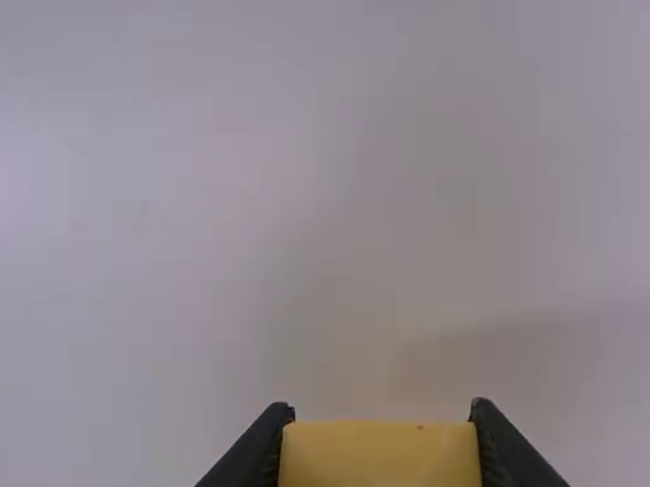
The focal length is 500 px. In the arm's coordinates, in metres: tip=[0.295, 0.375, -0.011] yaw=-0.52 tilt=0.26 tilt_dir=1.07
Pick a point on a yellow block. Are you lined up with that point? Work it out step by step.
Yellow block: at (359, 482)
Spot straight below the gripper: (380, 428)
Gap right in the picture ≈ -0.003 m
Gap up in the picture ≈ 0.003 m
Picture right, in the arm's axes = (cos(yaw), sin(yaw)) = (cos(-0.52), sin(-0.52)) = (0.868, -0.497)
Picture up, in the arm's axes = (-sin(yaw), cos(yaw)) = (0.497, 0.868)
Move = gap right × picture right + gap up × picture up = -0.003 × (0.868, -0.497) + 0.003 × (0.497, 0.868) = (-0.001, 0.004) m
New position = tip + move = (0.295, 0.375) + (-0.001, 0.004) = (0.294, 0.379) m
Distance to move = √((-0.001)² + 0.004²) = 0.004 m
Lined up (within 0.02 m)? 0.004 < 0.02, so yes
